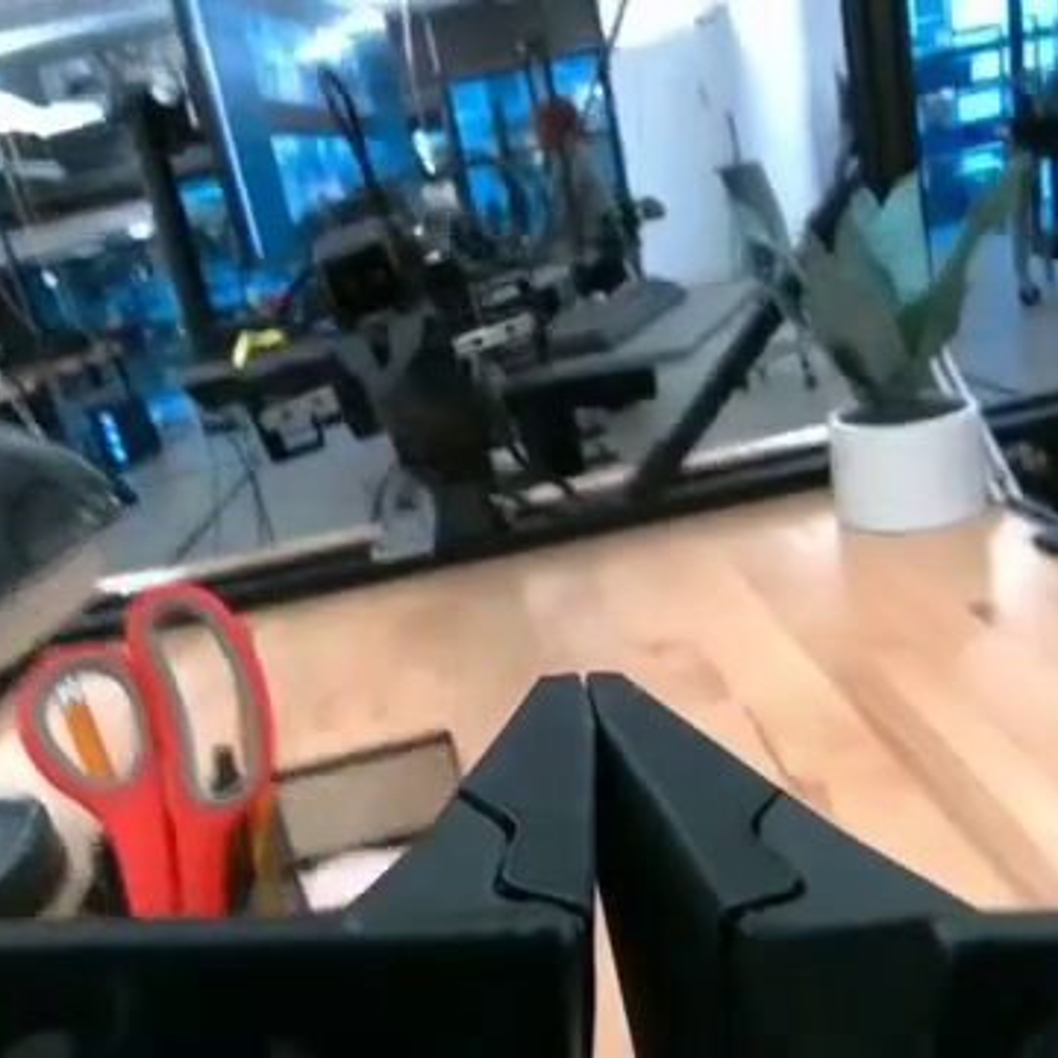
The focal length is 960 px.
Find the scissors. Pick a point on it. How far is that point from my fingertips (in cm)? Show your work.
Where the fingertips would meet: at (578, 705), depth ≈ 11.0 cm
Scissors: at (183, 824), depth ≈ 26.4 cm
Forward = object depth - fingertip depth = 26.4 - 11.0 = 15.4 cm
Right of the fingertips ≈ -9.5 cm
Down from the fingertips ≈ 6.0 cm
Straight-line distance = sqrt(forward^2 + right^2 + down^2) = sqrt(15.4^2 + (-9.5)^2 + 6.0^2) = 19.1 cm
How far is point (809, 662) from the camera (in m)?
0.494
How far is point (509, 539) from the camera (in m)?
0.756
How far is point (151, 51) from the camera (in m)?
4.597
